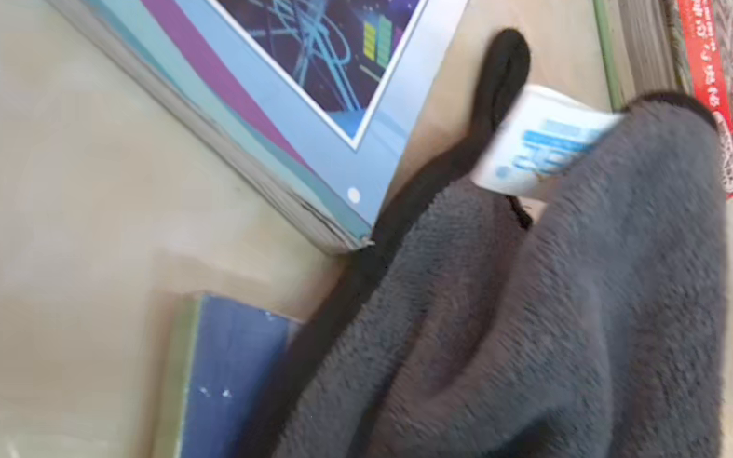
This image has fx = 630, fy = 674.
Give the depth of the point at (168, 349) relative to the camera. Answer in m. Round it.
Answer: 0.12 m.
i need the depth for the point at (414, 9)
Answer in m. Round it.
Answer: 0.18 m.
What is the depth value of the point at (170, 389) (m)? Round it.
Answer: 0.12 m.
